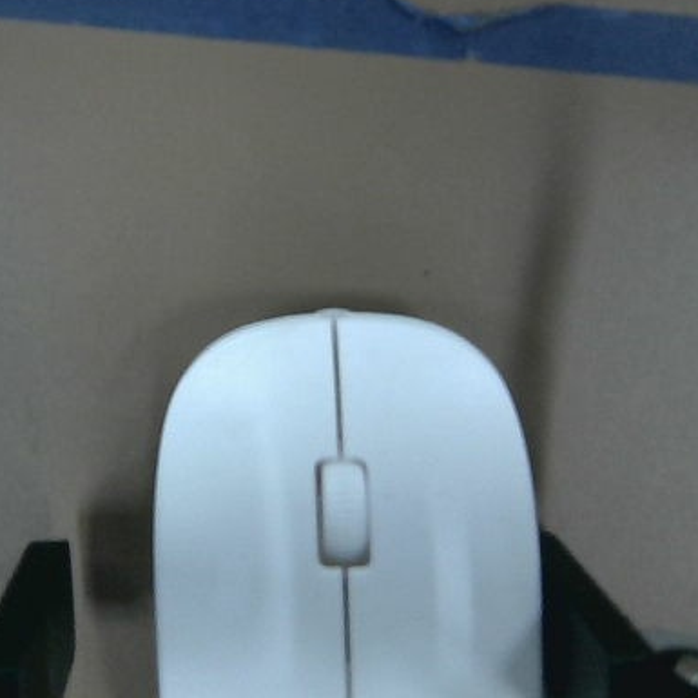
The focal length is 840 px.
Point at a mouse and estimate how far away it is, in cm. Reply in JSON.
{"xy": [349, 530], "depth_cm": 12.4}
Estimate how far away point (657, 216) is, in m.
0.13
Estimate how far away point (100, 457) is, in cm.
14.9
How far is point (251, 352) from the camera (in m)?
0.13
